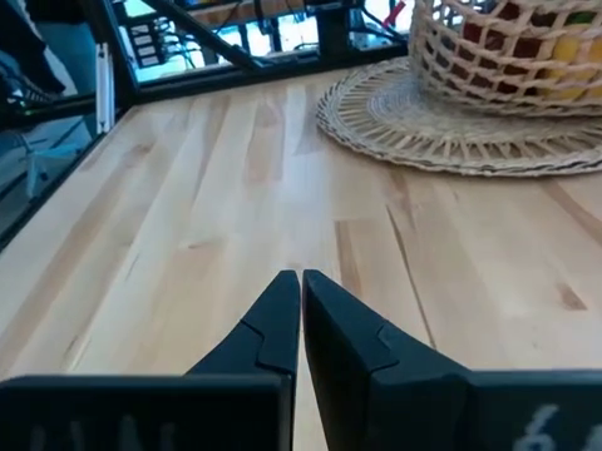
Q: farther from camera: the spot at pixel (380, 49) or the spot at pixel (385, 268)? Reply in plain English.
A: The spot at pixel (380, 49), it's more distant.
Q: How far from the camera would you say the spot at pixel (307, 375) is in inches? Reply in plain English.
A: 8.5 in or so.
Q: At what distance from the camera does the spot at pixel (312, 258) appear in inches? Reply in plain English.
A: Around 11.4 in.
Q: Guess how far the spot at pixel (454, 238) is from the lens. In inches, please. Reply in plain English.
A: About 11.1 in from the camera.
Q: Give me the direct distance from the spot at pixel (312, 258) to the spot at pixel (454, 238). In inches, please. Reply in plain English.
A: It comes to 3.8 in.
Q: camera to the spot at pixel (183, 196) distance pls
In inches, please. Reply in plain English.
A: The depth is 15.5 in.
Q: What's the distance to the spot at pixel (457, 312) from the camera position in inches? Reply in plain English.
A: Around 9.2 in.
